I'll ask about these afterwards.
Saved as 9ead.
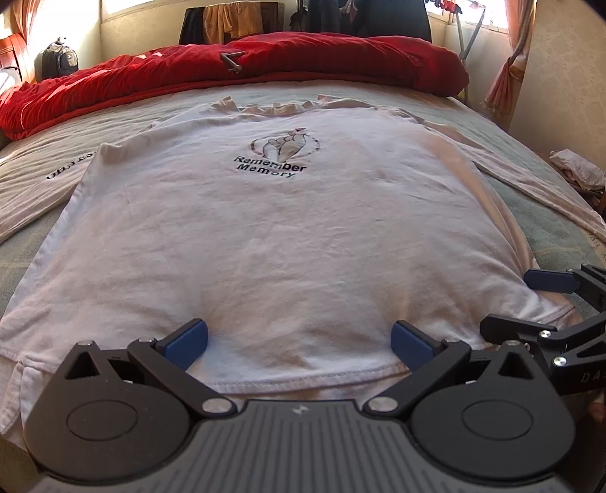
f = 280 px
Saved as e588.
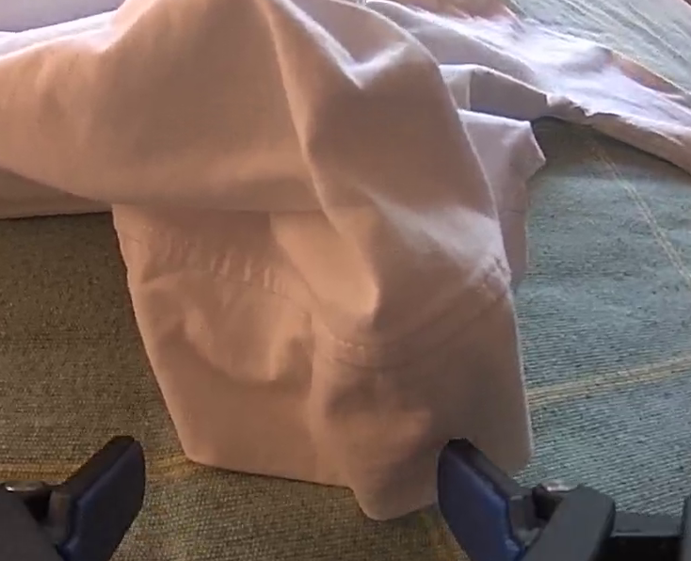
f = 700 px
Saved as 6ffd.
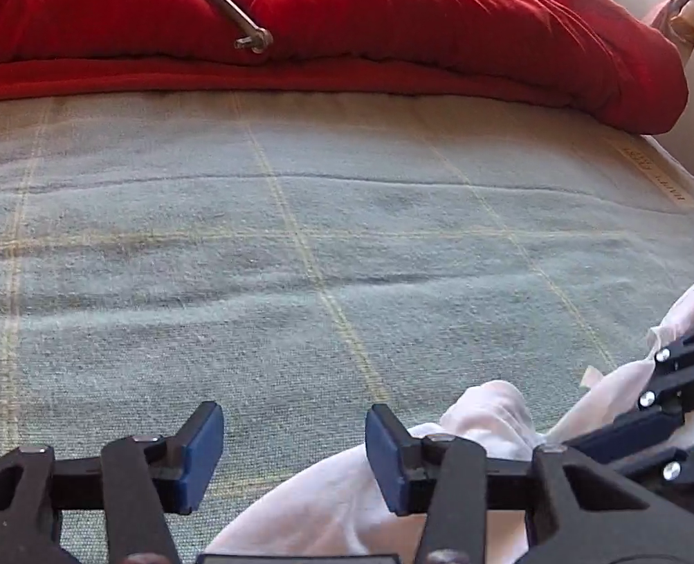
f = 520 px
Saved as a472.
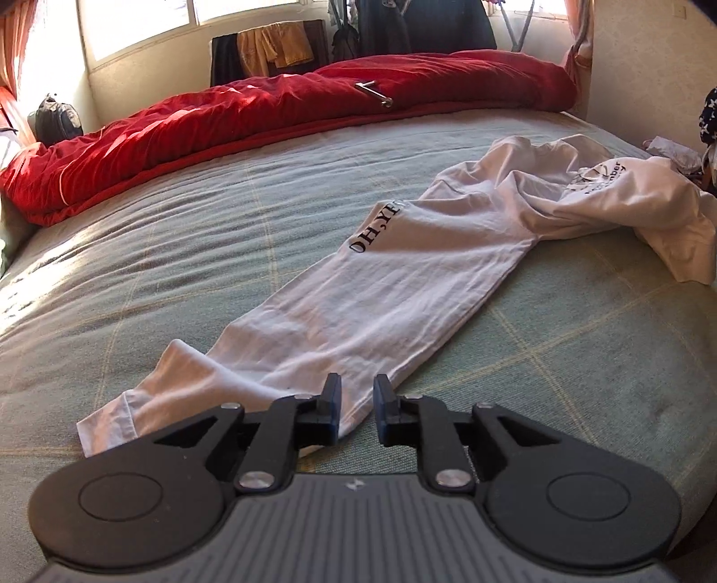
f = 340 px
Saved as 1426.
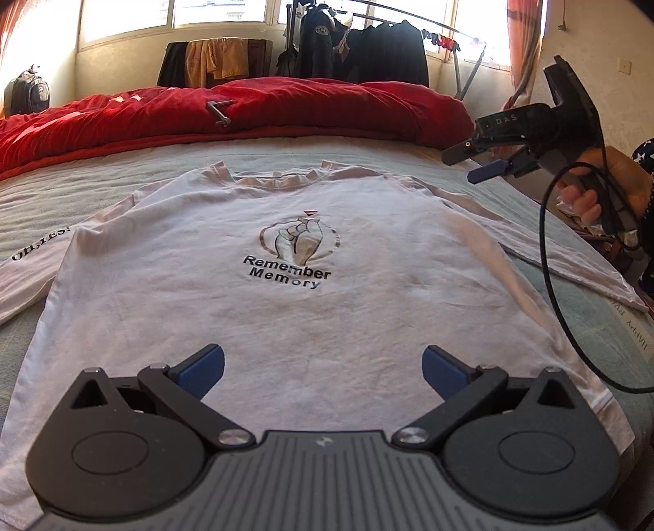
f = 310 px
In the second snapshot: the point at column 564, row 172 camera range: 12.7 inches
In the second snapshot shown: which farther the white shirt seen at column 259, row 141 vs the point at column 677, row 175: The point at column 677, row 175
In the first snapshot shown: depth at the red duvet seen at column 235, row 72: 25.1 inches
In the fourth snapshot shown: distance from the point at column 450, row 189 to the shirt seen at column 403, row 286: 7.2 inches
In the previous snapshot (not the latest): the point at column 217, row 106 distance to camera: 24.4 inches
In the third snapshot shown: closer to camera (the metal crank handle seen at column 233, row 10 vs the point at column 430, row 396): The point at column 430, row 396
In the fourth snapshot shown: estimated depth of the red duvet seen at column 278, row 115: 25.4 inches
